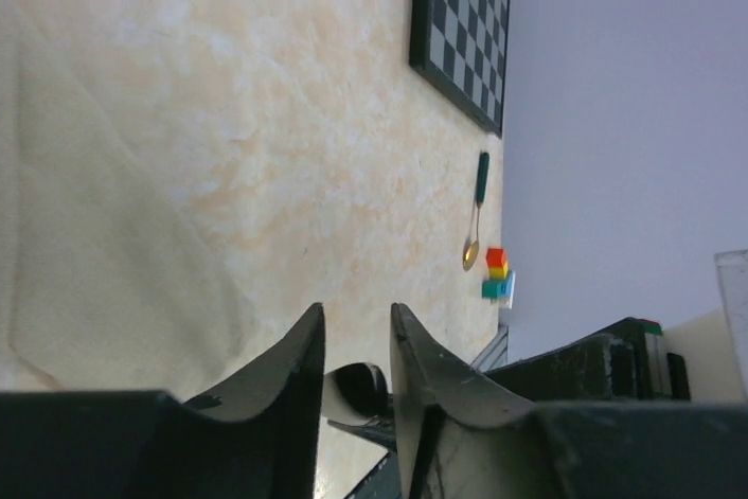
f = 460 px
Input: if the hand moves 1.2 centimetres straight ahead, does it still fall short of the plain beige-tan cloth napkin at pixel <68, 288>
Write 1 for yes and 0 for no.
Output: 1
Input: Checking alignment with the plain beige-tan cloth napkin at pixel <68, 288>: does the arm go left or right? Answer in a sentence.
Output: Aligning the TCP with the plain beige-tan cloth napkin at pixel <68, 288> requires a shift to the left.
